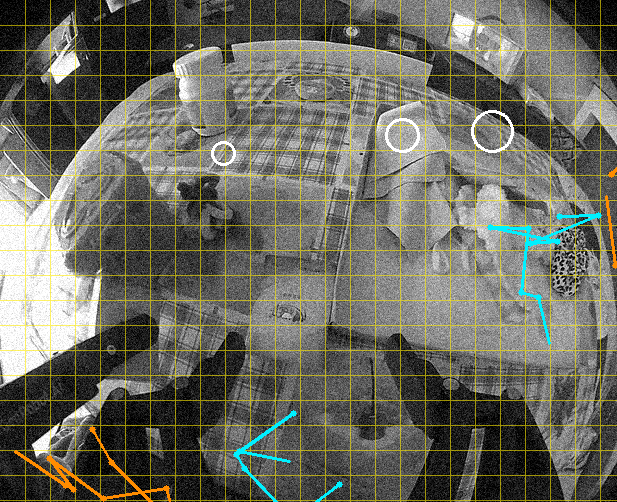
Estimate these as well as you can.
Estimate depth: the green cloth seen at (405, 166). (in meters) 0.170 meters
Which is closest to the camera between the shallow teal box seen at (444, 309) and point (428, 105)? the shallow teal box seen at (444, 309)
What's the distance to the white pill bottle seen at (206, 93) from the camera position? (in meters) 0.168 meters
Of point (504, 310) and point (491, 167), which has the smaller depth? point (504, 310)
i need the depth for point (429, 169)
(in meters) 0.164 meters
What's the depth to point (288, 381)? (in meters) 0.140 meters
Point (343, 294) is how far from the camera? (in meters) 0.157 meters
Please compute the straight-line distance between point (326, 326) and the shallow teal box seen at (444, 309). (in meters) 0.091 meters
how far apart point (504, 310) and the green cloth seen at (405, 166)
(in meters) 0.144 meters
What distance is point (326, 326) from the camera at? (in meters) 0.131 meters
